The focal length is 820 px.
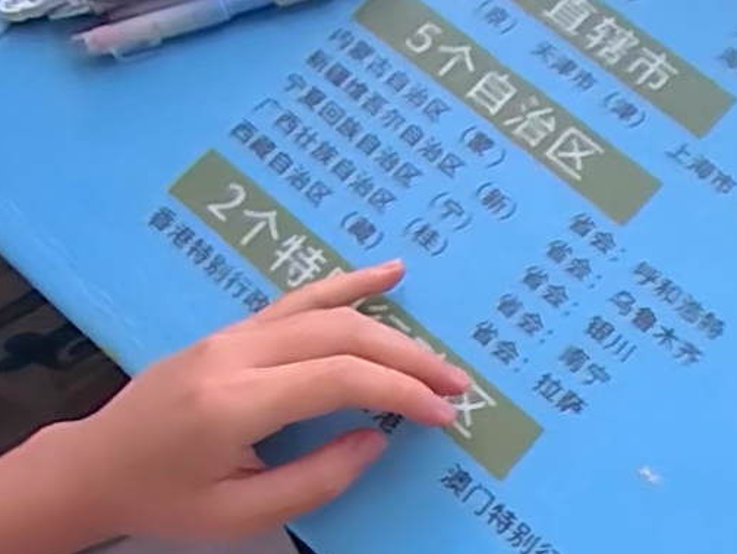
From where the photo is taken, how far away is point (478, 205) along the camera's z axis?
1.146ft

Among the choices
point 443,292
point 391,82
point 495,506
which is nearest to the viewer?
point 495,506

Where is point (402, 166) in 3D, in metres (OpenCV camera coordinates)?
(0.016, -0.047, 0.360)

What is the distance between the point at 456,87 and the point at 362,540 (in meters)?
0.20

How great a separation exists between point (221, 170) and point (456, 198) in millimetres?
101

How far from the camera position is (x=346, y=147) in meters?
0.37

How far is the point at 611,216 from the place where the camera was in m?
0.34

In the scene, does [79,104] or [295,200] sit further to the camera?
[79,104]

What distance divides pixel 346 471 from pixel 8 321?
75.7 centimetres

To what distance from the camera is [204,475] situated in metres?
0.28

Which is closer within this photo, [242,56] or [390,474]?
[390,474]

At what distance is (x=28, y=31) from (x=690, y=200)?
30.2 cm

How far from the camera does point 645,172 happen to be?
34.0 cm

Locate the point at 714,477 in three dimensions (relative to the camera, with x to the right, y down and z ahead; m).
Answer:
(0.131, 0.076, 0.293)

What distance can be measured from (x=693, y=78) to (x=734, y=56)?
22 millimetres

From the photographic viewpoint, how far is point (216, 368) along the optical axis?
281 millimetres

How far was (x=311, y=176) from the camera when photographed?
0.37 m

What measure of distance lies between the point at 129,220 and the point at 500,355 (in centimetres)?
16.7

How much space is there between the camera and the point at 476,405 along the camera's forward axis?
32.0 cm

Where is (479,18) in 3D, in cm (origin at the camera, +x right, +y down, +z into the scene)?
(5.2, -11.7, 37.9)

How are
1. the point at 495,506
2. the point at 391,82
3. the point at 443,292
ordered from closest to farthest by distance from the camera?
the point at 495,506
the point at 443,292
the point at 391,82

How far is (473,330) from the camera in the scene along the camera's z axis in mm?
330

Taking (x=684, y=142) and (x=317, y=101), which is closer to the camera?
(x=684, y=142)
